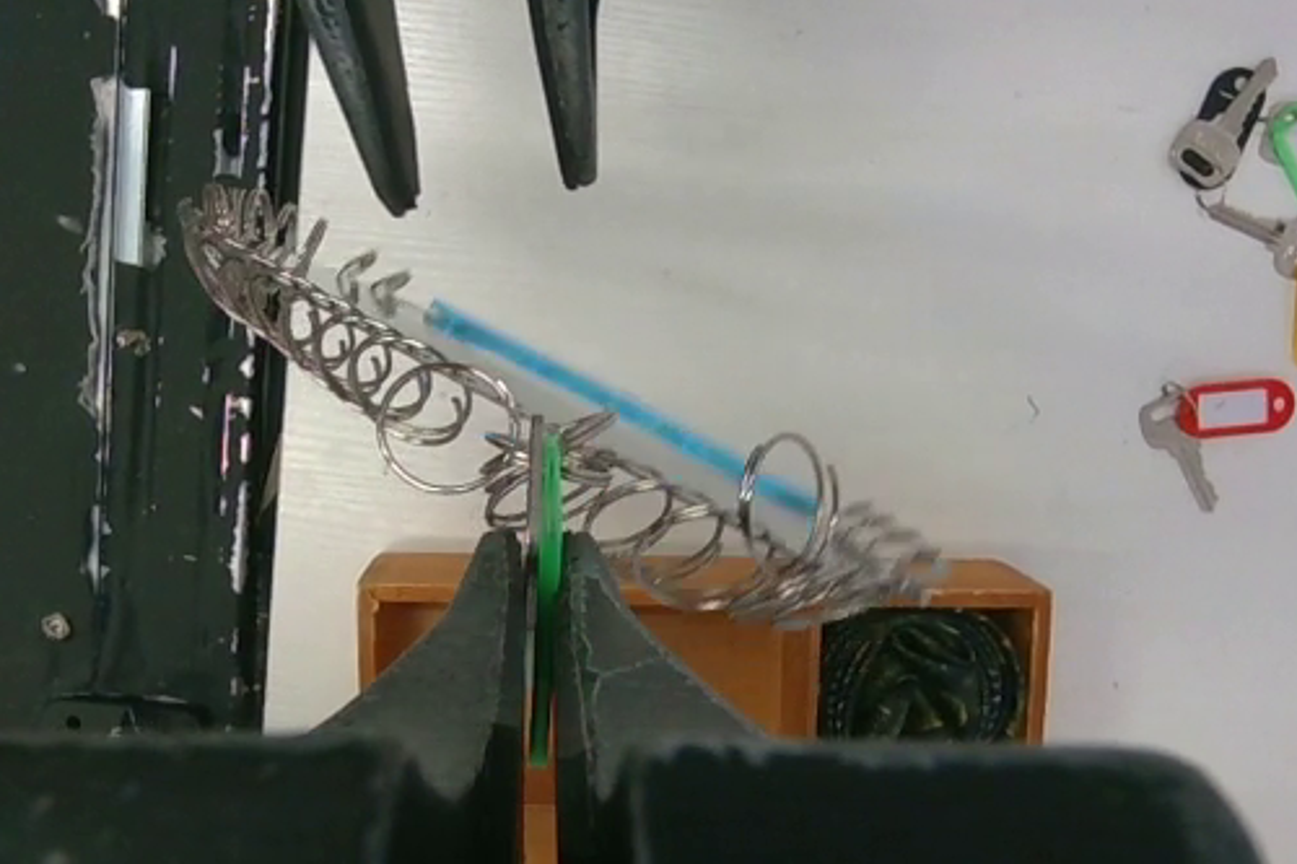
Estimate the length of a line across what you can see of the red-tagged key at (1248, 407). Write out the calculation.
Real size ≈ 5.1 cm
Edges: (1175, 415), (1296, 402)
Size in the image = √((1296 - 1175)² + (415 - 402)²) = 122 px
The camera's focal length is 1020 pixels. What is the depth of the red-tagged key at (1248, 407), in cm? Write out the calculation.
Depth = focal length · real size / size in the image = 1020 · 5.1 / 122 = 42.6 cm
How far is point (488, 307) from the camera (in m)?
0.41
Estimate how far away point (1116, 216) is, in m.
0.40
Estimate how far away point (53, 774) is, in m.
0.03
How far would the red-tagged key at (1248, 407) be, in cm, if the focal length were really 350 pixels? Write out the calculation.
Depth = focal length · real size / size in the image = 350 · 5.1 / 122 = 14.6 cm
